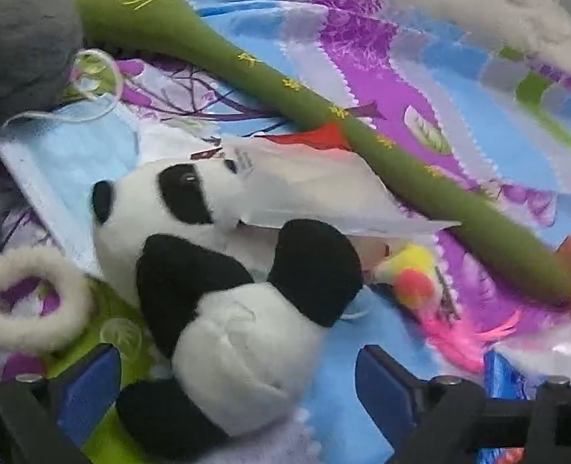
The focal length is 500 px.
1. Depth of the surface at (196,84) from the viewer?
Options: 50 cm | 24 cm | 35 cm
35 cm
2. Is the surface at (65,177) more remote from the camera than the surface at (143,220)?
Options: No | Yes
Yes
3. How far does the surface at (443,354) sit from the surface at (143,220)?
Options: 61 cm | 16 cm | 31 cm | 118 cm
16 cm
4. Does the surface at (68,294) lie beyond 10 cm of the camera?
Options: No | Yes
Yes
5. Tell me the distance between the camera and the surface at (443,354).
Options: 50 cm | 24 cm
24 cm
6. Which is the far one, the surface at (539,153) or the surface at (407,338)?
Options: the surface at (539,153) | the surface at (407,338)
the surface at (539,153)
